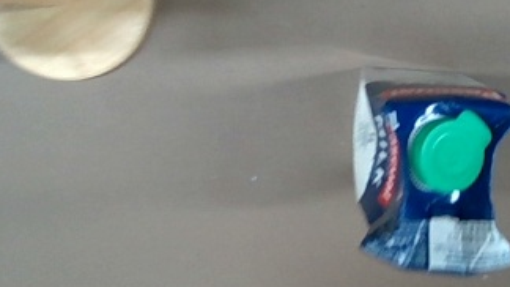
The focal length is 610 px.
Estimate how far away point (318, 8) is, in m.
0.433
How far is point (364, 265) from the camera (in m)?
0.477
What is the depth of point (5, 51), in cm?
42.9
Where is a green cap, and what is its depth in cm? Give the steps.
Location: (446, 147)
Edge pixels: (411, 167), (490, 141)
Size in the image = sqrt((490 - 411)**2 + (167 - 141)**2) = 83 px
True size ~ 3.6 cm
Depth = focal length * true size / size in the image = 610 * 3.6 / 83 = 26.5 cm
